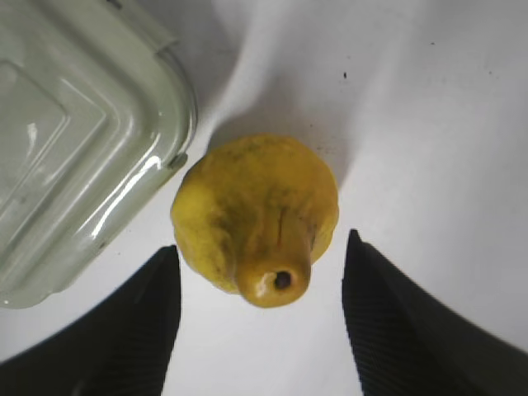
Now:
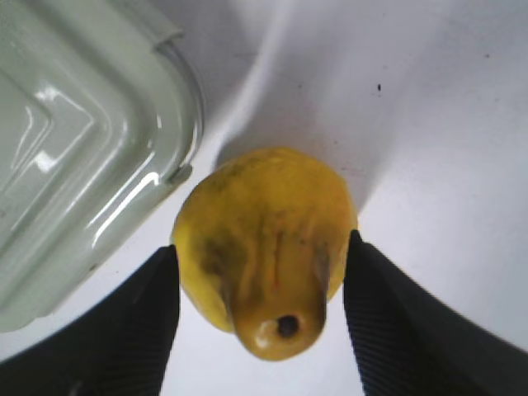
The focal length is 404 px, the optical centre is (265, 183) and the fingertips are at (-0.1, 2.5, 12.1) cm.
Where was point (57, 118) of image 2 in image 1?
[73, 114]
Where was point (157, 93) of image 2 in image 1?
[158, 91]
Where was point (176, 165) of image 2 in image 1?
[175, 152]
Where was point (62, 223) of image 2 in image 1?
[76, 205]
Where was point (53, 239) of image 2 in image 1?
[68, 220]
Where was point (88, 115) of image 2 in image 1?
[101, 110]
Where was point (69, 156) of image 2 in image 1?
[83, 146]
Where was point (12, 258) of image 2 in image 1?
[32, 238]
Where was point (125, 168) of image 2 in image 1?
[132, 155]
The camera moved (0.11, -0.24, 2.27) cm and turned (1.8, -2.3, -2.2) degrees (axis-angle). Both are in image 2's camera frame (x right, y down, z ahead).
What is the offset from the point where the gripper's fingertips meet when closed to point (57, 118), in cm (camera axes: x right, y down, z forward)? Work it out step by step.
Same point in image 1: (73, 114)
Lens distortion: small
Without the rotation = (73, 114) rotated by (-1.8, 2.3, 2.2) degrees = (96, 121)
Parallax in x = 96 - 57 = 39 px
Pixels from centre = 96 - 265 = -169 px
Depth = (focal length × move right - pixels from centre × move ahead) / parallax = (404 × 0.11 - (-169) × 2.27) / 39 = (44.44 - (-383.63)) / 39 = 428.07 / 39 = 11.0 cm
Right of the camera = (x - centre x) × depth / focal length = (57 - 265) × 11.0 / 404 = -5.7 cm
Down from the camera = (y - centre y) × depth / focal length = (118 - 183) × 11.0 / 404 = -1.8 cm
From the fingertips = (right, down, depth) - fingertips = (-5.7, -1.8, 11.0) - (-0.1, 2.5, 12.1) = (-5.6, -4.3, -1.1) cm
Between the fingers? no
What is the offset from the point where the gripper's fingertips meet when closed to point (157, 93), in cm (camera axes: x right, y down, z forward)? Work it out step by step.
Same point in image 1: (158, 91)
Lens distortion: small
Without the rotation = (158, 91) rotated by (-1.8, 2.3, 2.2) degrees = (179, 101)
Parallax in x = 179 - 157 = 22 px
Pixels from centre = 179 - 265 = -86 px
Depth = (focal length × move right - pixels from centre × move ahead) / parallax = (404 × 0.11 - (-86) × 2.27) / 22 = (44.44 - (-195.22)) / 22 = 239.66 / 22 = 10.9 cm
Right of the camera = (x - centre x) × depth / focal length = (157 - 265) × 10.9 / 404 = -2.9 cm
Down from the camera = (y - centre y) × depth / focal length = (93 - 183) × 10.9 / 404 = -2.4 cm
From the fingertips = (right, down, depth) - fingertips = (-2.9, -2.4, 10.9) - (-0.1, 2.5, 12.1) = (-2.8, -4.9, -1.2) cm
Between the fingers? no
